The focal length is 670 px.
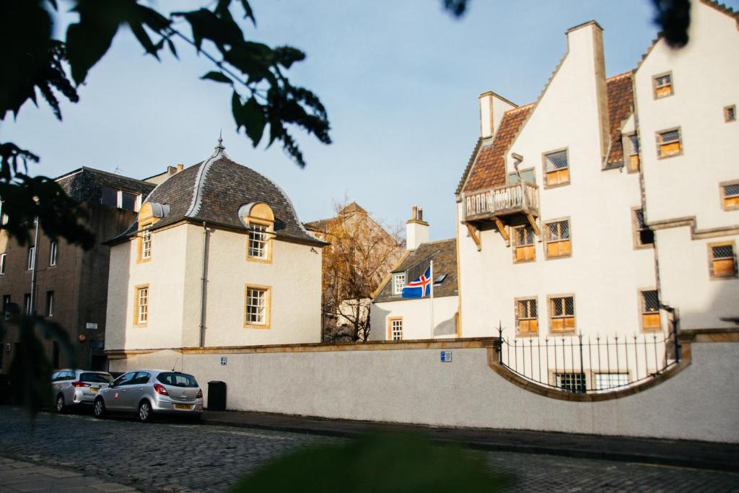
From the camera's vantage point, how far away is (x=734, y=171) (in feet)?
78.4

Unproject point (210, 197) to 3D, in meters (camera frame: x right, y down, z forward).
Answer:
(-7.72, -2.38, 32.72)

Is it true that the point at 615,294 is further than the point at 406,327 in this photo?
No

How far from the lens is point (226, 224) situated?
3162cm

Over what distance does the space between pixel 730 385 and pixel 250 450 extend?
10035 mm

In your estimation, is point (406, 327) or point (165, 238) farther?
point (406, 327)

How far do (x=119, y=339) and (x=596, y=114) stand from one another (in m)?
25.0

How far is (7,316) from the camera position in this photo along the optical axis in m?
1.81

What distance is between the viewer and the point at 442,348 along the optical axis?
19.0 m

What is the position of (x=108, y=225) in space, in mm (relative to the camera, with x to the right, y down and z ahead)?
(-14676, -1177, 37938)

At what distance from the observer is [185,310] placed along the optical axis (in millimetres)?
29609

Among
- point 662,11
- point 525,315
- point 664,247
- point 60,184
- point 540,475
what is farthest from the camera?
point 525,315

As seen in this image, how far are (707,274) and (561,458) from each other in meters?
14.7

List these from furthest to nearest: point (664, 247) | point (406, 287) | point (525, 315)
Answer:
point (406, 287)
point (525, 315)
point (664, 247)

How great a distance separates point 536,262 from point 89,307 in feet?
78.3

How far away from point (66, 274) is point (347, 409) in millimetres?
23862

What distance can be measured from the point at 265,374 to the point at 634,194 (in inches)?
638

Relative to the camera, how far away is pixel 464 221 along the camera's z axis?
105 feet

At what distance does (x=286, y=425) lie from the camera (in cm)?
1898

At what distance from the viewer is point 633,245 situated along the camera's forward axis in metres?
26.9

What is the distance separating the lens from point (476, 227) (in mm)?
31938

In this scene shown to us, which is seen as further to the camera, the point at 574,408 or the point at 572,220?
the point at 572,220

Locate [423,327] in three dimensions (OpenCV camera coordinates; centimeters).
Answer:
(360, 534, 4459)
